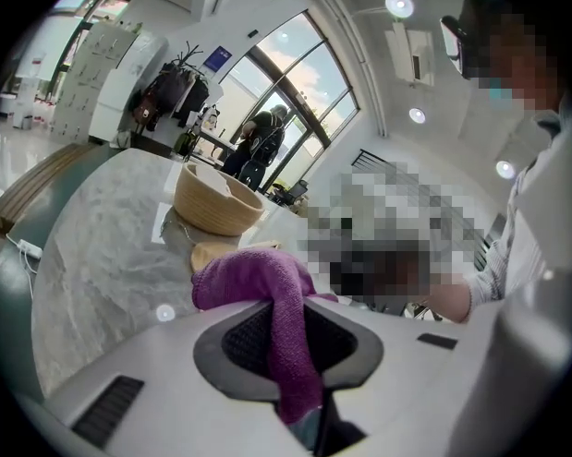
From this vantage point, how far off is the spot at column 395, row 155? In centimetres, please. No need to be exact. ~404 centimetres
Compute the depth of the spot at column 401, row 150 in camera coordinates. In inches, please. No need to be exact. ~154 inches
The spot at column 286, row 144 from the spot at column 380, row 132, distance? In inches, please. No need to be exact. ~162 inches
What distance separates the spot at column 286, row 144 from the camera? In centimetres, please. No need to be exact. ~362 centimetres
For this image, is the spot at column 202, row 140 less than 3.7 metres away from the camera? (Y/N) Y
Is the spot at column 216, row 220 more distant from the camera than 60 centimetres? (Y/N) N
